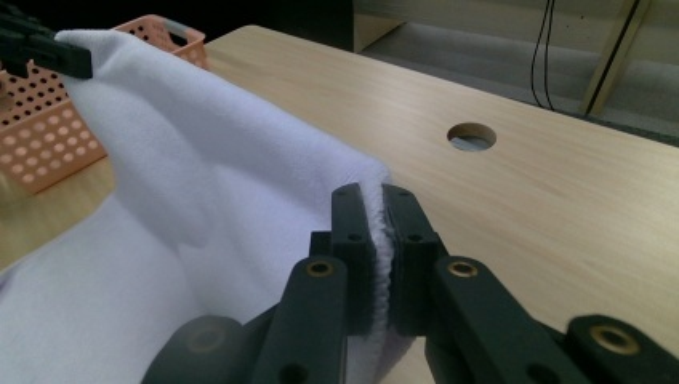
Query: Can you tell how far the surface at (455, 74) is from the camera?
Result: It's about 1652 millimeters away.
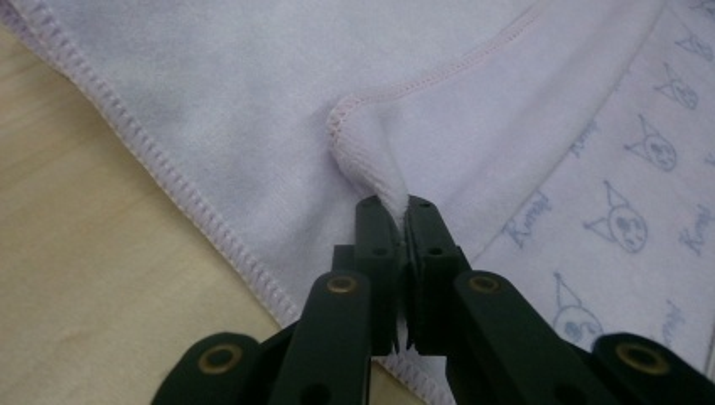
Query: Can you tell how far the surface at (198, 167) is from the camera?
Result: It's about 93 millimeters away.
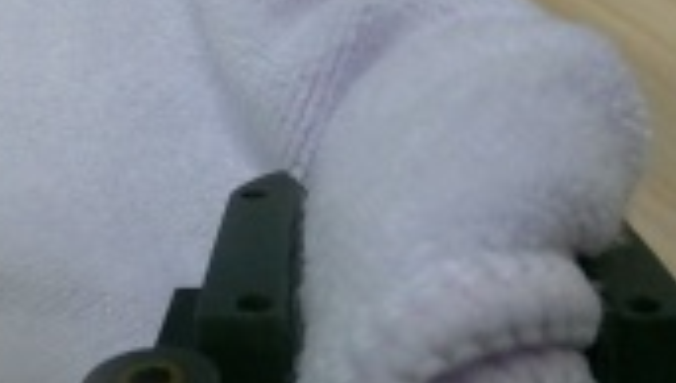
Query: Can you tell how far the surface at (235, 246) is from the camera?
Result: It's about 87 millimeters away.
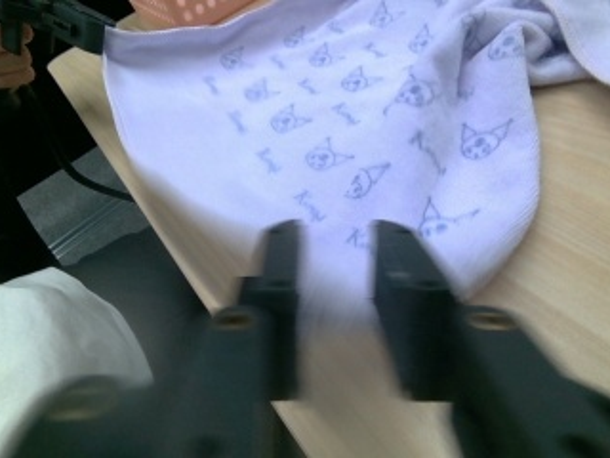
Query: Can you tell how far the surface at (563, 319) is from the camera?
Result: It's about 160 millimeters away.
